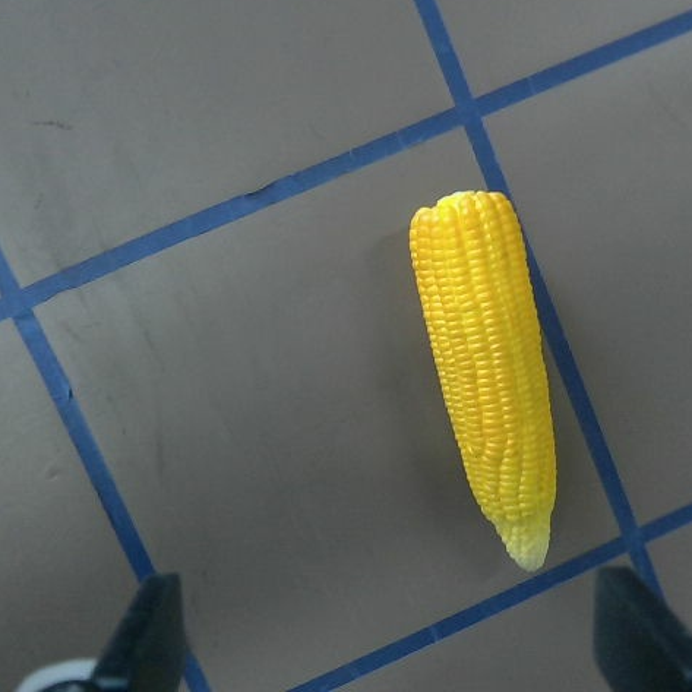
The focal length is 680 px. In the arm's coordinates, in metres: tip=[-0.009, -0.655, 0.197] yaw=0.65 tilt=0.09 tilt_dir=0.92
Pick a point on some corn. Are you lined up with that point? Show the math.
Corn: pixel (467, 245)
Going straight down, the gripper lands at: (324, 424)
Gap right in the image: about 0.063 m
Gap up in the image: about 0.089 m
Image right, in the arm's axes = (cos(yaw), sin(yaw)) = (cos(0.65), sin(0.65)) = (0.796, 0.605)
Image up, in the arm's axes = (-sin(yaw), cos(yaw)) = (-0.605, 0.796)
Move = gap right * image right + gap up * image up = 0.063 * (0.796, 0.605) + 0.089 * (-0.605, 0.796) = (-0.004, 0.109) m
Goal = tip + move = (-0.009, -0.655) + (-0.004, 0.109) = (-0.013, -0.546) m
Distance to move = sqrt((-0.004)^2 + 0.109^2) = 0.109 m
Lined up (within 0.02 m)? 0.109 >= 0.02, so no
